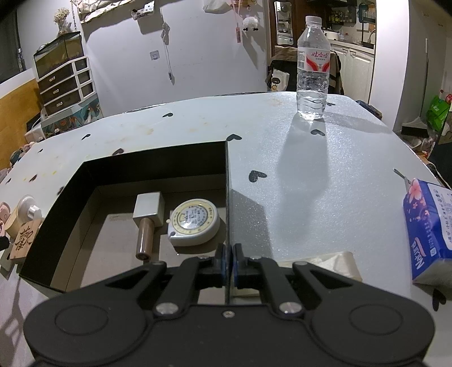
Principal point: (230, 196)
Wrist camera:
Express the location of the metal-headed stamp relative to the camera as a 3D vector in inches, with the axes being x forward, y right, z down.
[8.5, -3.6, 0.9]

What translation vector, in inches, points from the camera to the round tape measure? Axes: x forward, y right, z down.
[8.2, -1.4, 1.1]

